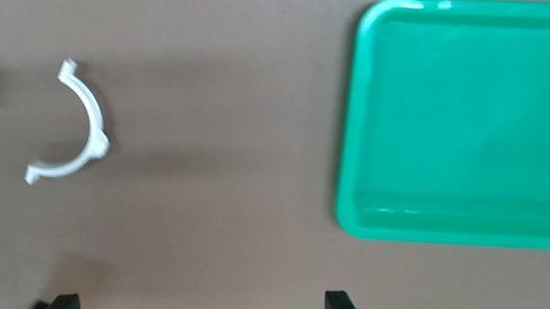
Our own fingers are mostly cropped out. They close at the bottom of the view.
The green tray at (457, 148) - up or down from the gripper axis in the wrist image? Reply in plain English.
Should be up.
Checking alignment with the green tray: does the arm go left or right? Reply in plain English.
From what I can see, right.
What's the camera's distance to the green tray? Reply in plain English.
Estimated at 46.5 centimetres.
